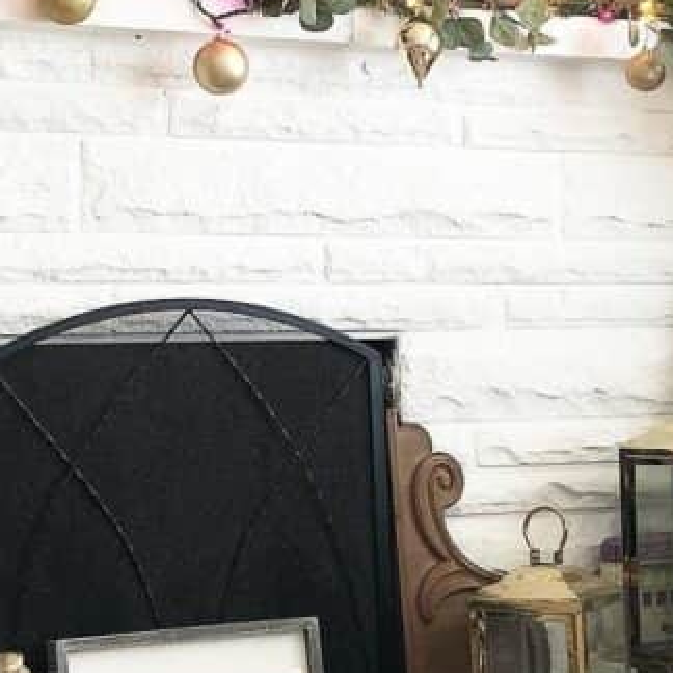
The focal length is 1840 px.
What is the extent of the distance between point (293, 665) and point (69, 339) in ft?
1.67

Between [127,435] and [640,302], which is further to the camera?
[640,302]

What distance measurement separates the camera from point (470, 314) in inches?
105

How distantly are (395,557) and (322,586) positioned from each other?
123 mm

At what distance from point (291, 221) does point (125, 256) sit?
0.25 metres

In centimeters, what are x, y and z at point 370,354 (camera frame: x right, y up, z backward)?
(5, -2, -254)

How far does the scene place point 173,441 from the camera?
2389 mm

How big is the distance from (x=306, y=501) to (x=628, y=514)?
0.49m

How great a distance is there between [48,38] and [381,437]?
71 centimetres

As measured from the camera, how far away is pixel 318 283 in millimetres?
2544

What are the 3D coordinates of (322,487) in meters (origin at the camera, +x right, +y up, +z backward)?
(-0.02, -0.20, -2.49)

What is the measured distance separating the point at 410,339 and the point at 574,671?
1.70ft

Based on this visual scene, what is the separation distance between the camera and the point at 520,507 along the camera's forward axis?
2692 mm

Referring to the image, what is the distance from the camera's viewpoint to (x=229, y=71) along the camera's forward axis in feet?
7.81

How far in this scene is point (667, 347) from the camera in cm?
282

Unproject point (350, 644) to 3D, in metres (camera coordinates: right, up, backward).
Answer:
(0.02, -0.41, -2.48)

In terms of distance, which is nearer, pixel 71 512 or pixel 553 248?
pixel 71 512

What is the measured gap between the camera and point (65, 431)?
2318 millimetres

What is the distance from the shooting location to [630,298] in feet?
9.16

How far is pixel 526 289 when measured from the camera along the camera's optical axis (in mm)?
2704
